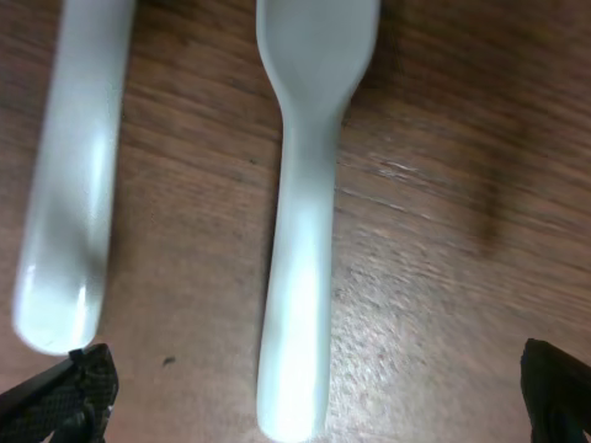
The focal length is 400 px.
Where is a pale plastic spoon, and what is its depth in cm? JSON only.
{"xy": [60, 277], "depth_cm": 10.3}
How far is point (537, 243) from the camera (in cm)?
11.1
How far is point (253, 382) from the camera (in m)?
0.128
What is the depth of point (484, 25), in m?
0.090
